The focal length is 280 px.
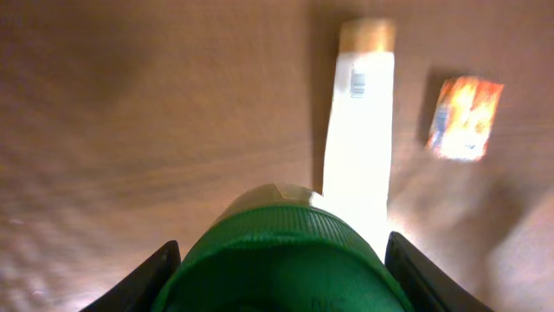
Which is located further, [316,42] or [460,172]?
[460,172]

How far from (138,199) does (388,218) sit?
10.52 inches

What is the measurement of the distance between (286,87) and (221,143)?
0.277ft

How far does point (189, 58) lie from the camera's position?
0.258 m

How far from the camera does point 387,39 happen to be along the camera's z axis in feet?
0.782

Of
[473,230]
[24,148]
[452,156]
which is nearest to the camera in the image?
[24,148]

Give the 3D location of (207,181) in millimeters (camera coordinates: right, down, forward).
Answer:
(-70, 25, 280)

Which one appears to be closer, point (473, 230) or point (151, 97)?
point (151, 97)

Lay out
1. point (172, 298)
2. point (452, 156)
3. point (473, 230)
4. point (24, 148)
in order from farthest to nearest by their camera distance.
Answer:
1. point (473, 230)
2. point (452, 156)
3. point (24, 148)
4. point (172, 298)

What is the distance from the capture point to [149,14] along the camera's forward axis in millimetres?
246

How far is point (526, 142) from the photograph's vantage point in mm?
331

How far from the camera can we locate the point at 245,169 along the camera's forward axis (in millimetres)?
284

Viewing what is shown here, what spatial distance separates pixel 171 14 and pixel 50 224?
0.226 metres

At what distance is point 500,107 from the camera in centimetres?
31.8

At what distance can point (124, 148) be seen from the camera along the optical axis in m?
0.262

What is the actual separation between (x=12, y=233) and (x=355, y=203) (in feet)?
1.069

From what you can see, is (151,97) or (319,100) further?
(319,100)

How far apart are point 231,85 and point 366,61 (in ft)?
0.406

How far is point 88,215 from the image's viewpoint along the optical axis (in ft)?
0.876

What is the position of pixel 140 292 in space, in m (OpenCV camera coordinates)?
(-0.030, 0.030, 0.061)

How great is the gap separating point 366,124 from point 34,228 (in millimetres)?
324

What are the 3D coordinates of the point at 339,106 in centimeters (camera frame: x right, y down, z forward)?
(5.7, -4.6, 25.8)

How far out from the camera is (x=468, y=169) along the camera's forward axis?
32.5cm
